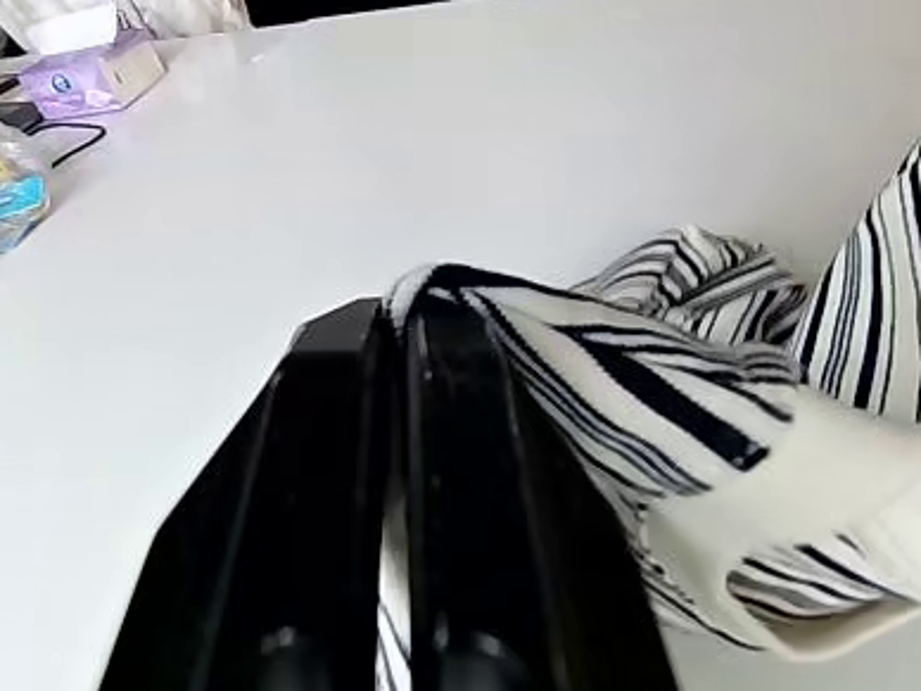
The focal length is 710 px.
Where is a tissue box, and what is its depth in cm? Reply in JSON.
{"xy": [98, 79], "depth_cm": 81.5}
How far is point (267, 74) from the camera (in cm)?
79.1
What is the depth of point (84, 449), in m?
0.383
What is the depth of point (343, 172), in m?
0.555
